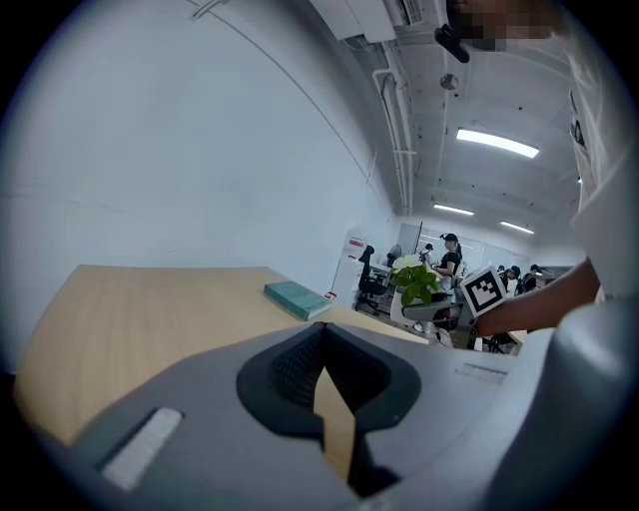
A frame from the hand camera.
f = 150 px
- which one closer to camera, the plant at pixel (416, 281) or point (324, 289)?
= plant at pixel (416, 281)
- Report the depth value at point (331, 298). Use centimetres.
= 142.1
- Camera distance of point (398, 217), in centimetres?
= 494.4
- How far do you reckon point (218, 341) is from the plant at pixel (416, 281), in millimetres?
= 440
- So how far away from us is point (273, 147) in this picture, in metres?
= 0.810
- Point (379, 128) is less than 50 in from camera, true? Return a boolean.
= False
